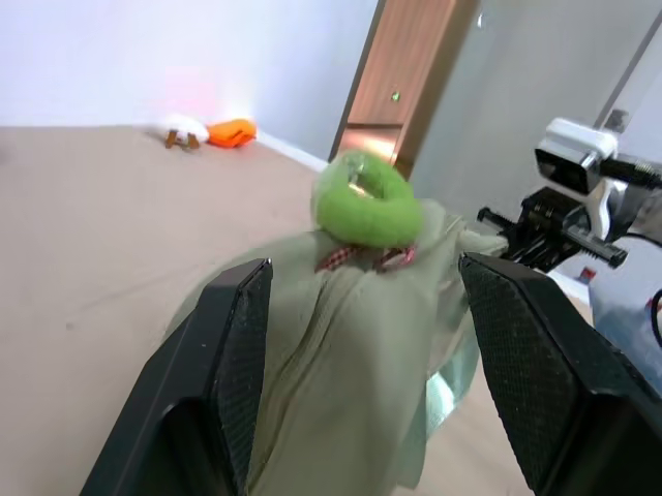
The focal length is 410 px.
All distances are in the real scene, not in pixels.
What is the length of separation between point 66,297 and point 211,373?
30.3 cm

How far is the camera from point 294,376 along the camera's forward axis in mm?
118

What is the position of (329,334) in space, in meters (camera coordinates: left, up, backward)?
(0.002, -0.026, -0.126)

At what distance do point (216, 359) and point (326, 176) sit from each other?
0.13 meters

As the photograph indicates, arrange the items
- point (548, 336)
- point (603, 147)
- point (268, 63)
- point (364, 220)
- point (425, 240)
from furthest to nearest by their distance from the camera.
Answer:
point (268, 63) → point (603, 147) → point (425, 240) → point (364, 220) → point (548, 336)

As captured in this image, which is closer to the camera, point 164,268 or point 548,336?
point 548,336

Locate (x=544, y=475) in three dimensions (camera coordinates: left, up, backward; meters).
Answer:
(-0.035, -0.037, -0.067)

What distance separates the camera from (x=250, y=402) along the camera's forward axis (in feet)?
0.25

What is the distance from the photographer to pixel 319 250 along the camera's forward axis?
0.531 feet

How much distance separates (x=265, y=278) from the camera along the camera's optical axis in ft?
0.32

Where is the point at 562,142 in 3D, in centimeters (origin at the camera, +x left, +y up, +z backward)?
(-16.2, 7.8, -28.9)

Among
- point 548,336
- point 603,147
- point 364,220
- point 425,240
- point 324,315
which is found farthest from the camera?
point 603,147

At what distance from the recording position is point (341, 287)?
14.1cm

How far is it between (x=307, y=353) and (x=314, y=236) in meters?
0.06

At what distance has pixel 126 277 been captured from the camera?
0.34 m

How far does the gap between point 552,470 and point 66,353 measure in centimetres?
28.6

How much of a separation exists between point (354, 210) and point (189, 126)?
605 mm

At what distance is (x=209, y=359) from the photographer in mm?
62

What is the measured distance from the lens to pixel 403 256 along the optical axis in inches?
7.07

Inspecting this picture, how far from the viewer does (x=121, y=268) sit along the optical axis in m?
0.35

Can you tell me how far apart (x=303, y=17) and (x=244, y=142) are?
368 millimetres

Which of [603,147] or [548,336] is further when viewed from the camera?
[603,147]

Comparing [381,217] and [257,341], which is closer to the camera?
[257,341]
